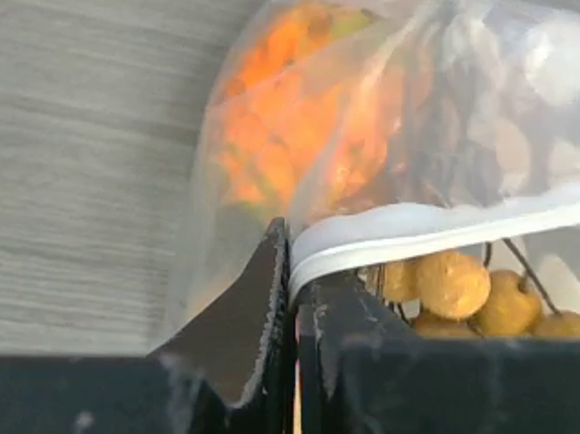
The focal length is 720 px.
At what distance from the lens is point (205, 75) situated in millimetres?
358

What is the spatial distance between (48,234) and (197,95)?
0.097 metres

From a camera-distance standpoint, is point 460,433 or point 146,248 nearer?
point 460,433

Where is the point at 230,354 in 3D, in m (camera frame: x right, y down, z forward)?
(-0.007, 0.016, 0.087)

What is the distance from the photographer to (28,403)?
0.033 meters

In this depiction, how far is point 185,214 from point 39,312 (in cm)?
8.0

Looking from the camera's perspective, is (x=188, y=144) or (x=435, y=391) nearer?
(x=435, y=391)

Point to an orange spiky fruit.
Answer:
(296, 108)

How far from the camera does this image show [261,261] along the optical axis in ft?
0.425

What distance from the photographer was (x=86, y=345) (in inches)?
13.35

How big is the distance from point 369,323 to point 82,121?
0.273 metres

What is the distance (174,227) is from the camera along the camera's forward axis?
352 mm

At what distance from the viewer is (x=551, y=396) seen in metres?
0.033

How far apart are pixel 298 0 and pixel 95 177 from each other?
0.453 ft

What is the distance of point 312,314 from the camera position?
102 millimetres

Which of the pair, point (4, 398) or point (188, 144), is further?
point (188, 144)

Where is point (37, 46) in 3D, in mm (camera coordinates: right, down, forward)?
(-119, -81, 335)

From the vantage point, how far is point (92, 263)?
341 mm
